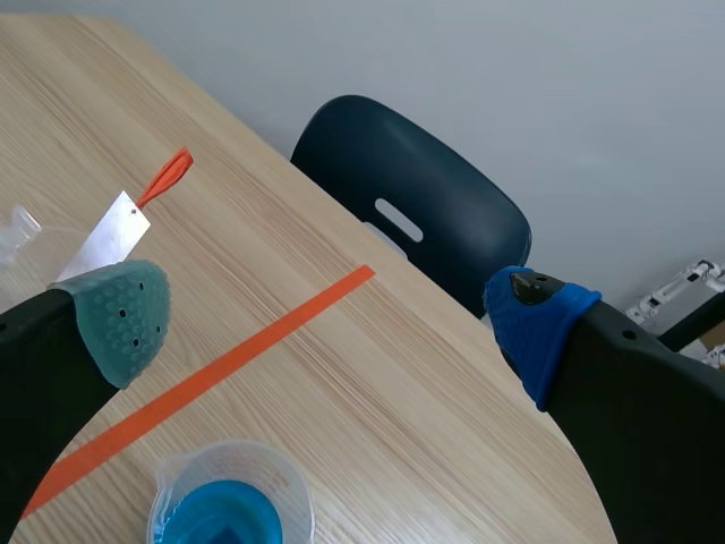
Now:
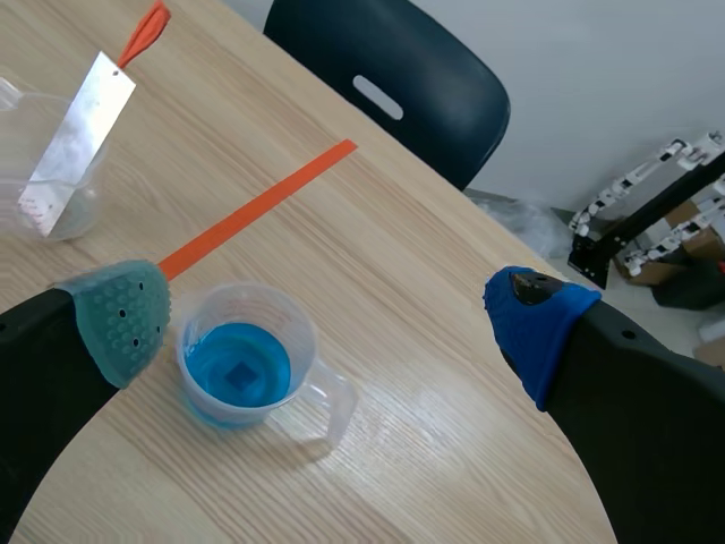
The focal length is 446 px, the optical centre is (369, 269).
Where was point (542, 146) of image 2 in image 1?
[563, 263]
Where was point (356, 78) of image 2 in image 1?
[378, 201]
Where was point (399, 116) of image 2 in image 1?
[419, 238]
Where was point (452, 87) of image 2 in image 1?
[472, 215]
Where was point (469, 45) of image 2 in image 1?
[489, 169]
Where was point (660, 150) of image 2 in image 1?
[687, 270]
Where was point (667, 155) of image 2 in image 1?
[695, 276]
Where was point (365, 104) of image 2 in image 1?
[386, 226]
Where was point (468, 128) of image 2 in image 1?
[488, 255]
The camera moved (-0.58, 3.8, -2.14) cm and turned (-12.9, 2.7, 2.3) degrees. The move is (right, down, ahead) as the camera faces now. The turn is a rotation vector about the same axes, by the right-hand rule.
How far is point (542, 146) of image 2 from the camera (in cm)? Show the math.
Same point in image 1: (563, 263)
Lens distortion: small
Corrected for the turn = (563, 263) rotated by (12.9, -2.7, -2.3) degrees = (541, 154)
Parallax in y = 154 − 146 = 8 px, too small to triangulate
Depth by eye ≈ 153.6 cm
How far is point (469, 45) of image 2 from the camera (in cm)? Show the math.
Same point in image 1: (489, 169)
Lens distortion: small
Corrected for the turn = (489, 169) rotated by (12.9, -2.7, -2.3) degrees = (469, 53)
Parallax in y = 53 − 45 = 8 px, too small to triangulate
Depth by eye ≈ 120.1 cm
